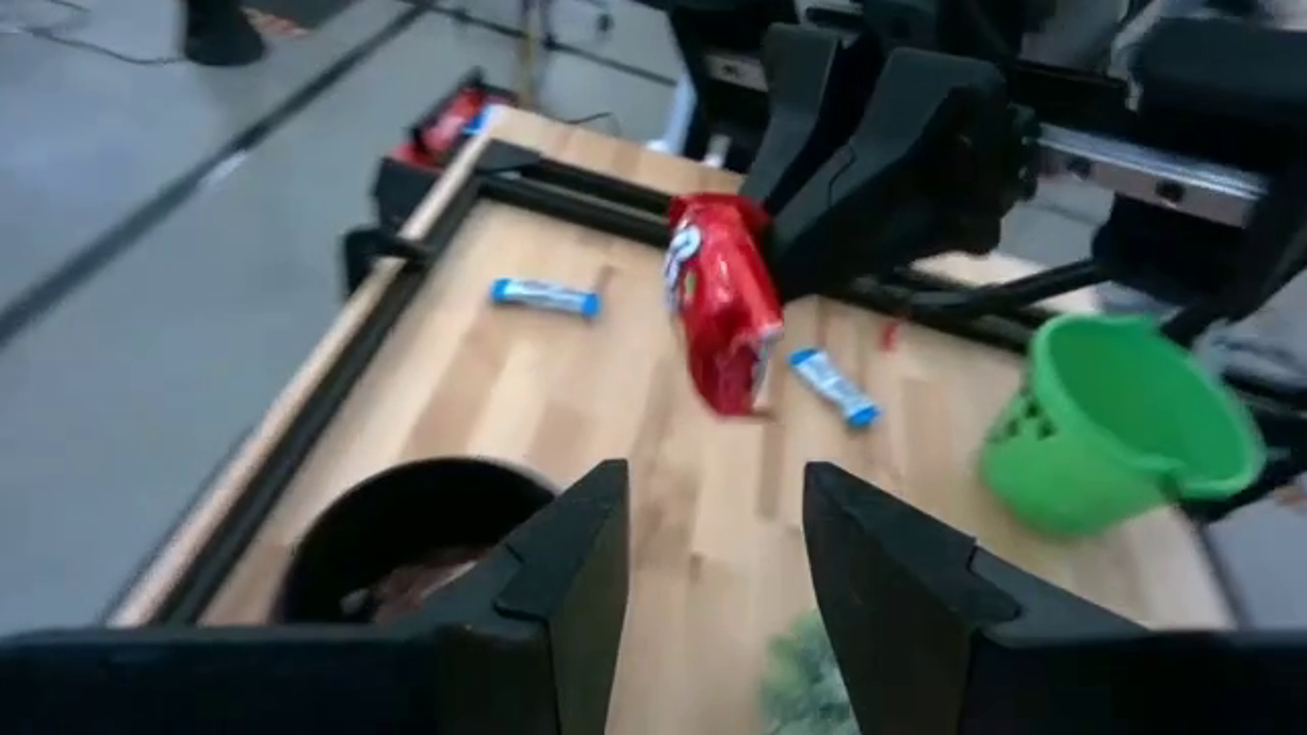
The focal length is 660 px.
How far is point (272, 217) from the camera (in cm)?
177.3
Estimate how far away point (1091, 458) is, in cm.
45.8
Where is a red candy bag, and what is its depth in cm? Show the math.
Position in the image: (723, 303)
Edges: (671, 312), (774, 296)
Apparent size = √((774 - 671)² + (312 - 296)²) = 104 px
Physical size ≈ 2.3 cm
Depth = focal length · physical size / apparent size = 660 · 2.3 / 104 = 14.6 cm
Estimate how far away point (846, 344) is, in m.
0.650
